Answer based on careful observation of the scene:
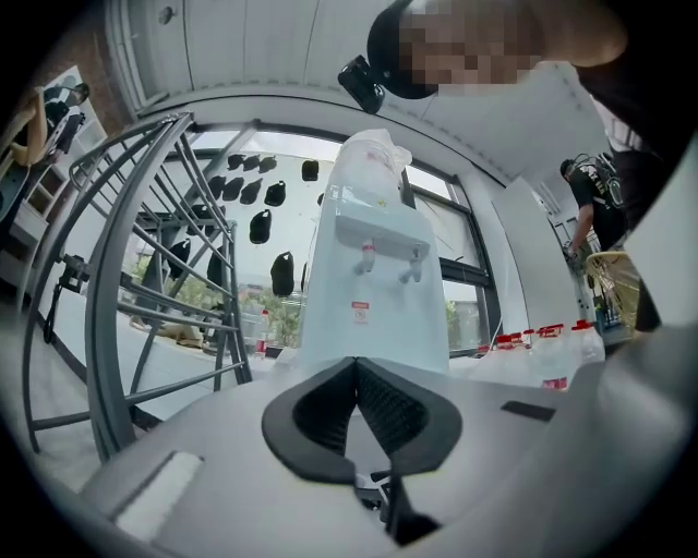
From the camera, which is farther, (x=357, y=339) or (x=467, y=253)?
(x=467, y=253)

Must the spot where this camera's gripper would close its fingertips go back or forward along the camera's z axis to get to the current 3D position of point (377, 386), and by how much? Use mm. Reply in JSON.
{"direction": "back", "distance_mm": 29}

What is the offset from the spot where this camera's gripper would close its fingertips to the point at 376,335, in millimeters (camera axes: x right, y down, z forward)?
(40, 51, 176)

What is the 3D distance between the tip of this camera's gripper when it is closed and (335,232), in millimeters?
237

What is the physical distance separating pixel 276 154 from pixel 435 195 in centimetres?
155.9

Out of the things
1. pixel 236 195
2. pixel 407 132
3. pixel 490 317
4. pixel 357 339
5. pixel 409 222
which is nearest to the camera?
pixel 357 339

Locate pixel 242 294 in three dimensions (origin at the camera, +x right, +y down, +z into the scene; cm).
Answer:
(-58.4, 9.4, 80.1)

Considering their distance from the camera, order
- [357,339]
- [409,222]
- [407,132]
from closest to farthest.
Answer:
[357,339] → [409,222] → [407,132]

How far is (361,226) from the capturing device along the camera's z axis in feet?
1.075

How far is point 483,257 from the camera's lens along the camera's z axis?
52.14 inches

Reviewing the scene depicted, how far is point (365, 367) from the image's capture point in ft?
0.304

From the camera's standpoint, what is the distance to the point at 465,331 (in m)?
1.162

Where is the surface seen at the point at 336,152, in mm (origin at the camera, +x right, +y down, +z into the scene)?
(-136, -1253, 1403)

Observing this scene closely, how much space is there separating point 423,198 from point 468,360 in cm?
138.3

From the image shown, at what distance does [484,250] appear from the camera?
1.348m

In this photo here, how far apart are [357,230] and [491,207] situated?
1828 mm

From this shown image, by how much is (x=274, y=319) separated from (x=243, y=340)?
38.3 cm

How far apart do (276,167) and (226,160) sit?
469 millimetres

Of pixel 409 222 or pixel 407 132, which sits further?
pixel 407 132

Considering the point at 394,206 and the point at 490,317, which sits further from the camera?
the point at 490,317

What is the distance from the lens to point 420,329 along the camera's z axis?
0.318 meters

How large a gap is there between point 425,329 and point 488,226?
1.712 metres

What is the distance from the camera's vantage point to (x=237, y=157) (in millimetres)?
1069

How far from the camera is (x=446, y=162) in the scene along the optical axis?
1.647m

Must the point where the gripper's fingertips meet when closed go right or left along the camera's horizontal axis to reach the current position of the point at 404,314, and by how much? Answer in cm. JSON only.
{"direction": "right", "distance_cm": 10.2}

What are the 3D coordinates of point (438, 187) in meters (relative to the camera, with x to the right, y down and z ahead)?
(1.033, -1.045, 1.642)

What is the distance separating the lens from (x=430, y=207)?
1.378 metres
